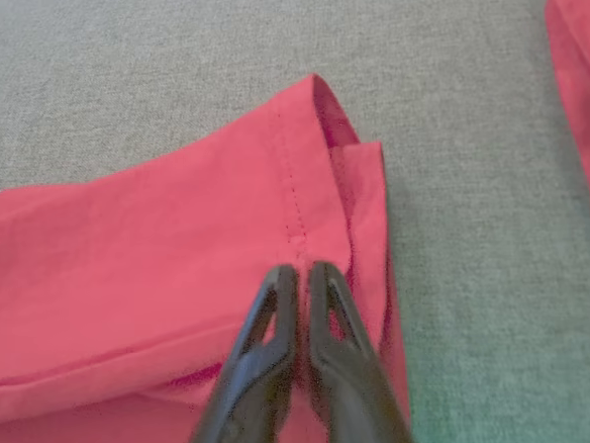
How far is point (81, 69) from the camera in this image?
0.240 m

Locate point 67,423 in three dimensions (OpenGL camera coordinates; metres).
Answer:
(-0.064, -0.056, -0.136)

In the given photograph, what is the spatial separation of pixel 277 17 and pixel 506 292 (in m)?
0.159

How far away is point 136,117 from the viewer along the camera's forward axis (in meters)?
0.208

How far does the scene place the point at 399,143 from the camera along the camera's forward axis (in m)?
0.170

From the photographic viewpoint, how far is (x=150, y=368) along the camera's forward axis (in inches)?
4.79

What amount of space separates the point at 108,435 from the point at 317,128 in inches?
4.07

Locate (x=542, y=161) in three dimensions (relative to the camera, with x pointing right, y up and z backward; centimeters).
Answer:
(7.7, 1.9, -15.5)

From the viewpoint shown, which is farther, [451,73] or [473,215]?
[451,73]

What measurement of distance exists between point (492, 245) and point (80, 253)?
0.407ft

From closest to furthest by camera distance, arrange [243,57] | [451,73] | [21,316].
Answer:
1. [21,316]
2. [451,73]
3. [243,57]

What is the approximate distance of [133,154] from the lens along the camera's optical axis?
0.643ft

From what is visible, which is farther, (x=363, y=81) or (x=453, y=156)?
(x=363, y=81)

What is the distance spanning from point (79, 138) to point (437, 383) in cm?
17.0

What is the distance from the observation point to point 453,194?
0.511 feet

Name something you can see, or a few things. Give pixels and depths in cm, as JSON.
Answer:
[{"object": "garment", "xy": [3, 312], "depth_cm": 14.8}]

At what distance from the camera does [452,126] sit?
0.557ft

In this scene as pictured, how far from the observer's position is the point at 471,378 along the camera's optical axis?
0.126 meters
